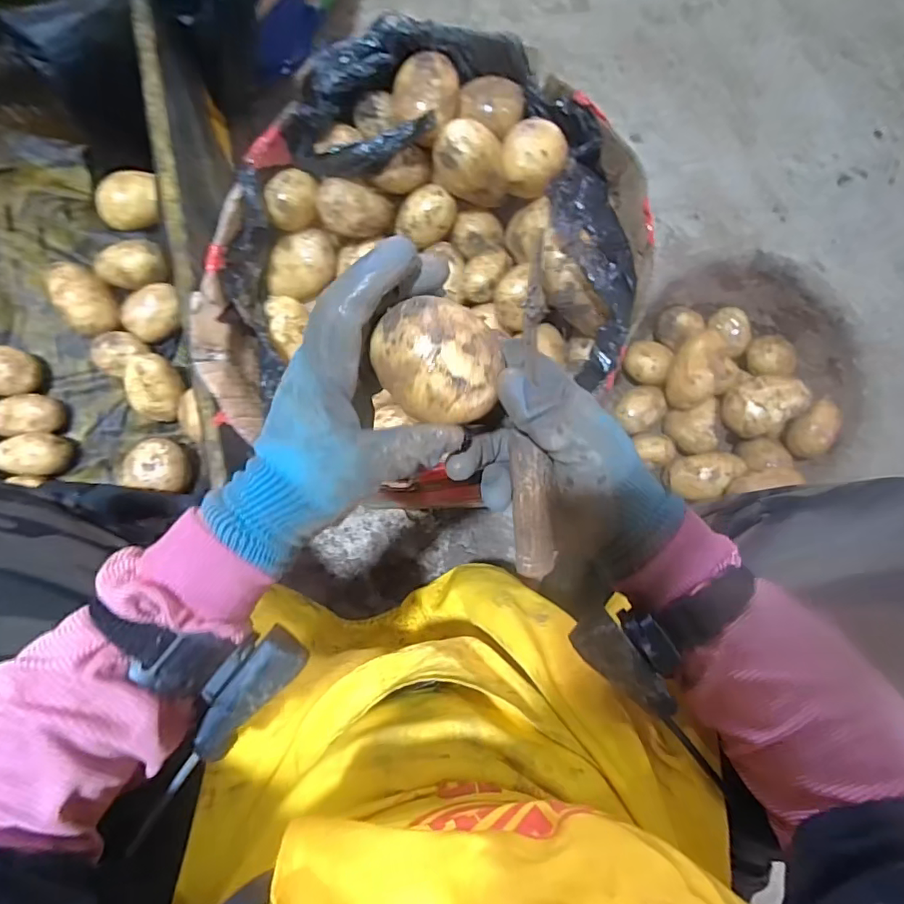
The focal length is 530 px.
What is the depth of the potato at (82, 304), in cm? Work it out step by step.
Edges: (51, 266), (114, 330)
Real size ≈ 11.9 cm
Apparent size = sqrt((114 - 51)^2 + (330 - 266)^2) = 90 px
Distance from the camera = focal length * real size / apparent size = 530 * 11.9 / 90 = 70.1 cm
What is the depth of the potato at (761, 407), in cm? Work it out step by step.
Edges: (721, 404), (811, 404)
Real size ≈ 12.5 cm
Apparent size = 811 - 721 = 90 px
Distance from the camera = focal length * real size / apparent size = 530 * 12.5 / 90 = 73.6 cm
